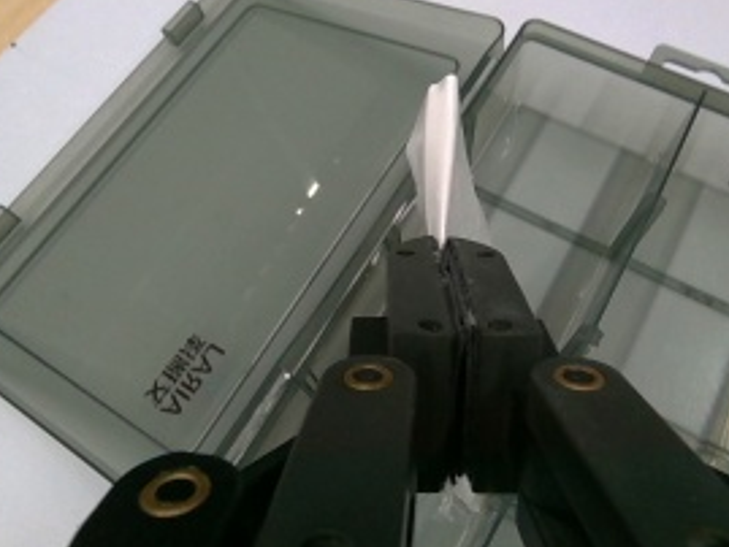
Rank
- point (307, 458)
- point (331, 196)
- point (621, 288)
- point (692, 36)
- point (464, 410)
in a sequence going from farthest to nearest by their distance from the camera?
point (692, 36) > point (331, 196) > point (621, 288) > point (464, 410) > point (307, 458)

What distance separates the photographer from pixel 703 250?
205 millimetres

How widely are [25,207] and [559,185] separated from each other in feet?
0.67

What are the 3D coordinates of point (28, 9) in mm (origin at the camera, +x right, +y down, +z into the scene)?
(-169, -134, 312)

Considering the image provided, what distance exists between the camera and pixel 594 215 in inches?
8.49

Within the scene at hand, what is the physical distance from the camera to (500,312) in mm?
87

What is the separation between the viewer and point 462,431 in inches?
3.37

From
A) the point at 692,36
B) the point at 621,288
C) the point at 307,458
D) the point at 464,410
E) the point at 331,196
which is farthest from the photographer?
the point at 692,36

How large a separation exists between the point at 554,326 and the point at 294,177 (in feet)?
0.37

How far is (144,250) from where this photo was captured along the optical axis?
0.22 meters

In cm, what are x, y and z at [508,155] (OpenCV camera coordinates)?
(5.7, -4.6, 22.9)

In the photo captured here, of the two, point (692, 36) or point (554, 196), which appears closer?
point (554, 196)

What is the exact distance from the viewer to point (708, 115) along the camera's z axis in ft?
0.63

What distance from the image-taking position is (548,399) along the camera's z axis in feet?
0.23

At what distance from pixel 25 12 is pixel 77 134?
0.375 ft

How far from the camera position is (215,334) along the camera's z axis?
8.15 inches

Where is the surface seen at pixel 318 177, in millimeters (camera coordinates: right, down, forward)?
(-17, -37, 230)

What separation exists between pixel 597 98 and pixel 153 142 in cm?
17.3

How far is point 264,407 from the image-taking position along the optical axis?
0.18m

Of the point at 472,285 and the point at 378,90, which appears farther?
the point at 378,90

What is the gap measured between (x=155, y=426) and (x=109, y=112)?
13.3 cm

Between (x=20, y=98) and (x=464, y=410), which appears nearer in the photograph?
(x=464, y=410)

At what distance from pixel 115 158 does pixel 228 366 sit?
0.10m
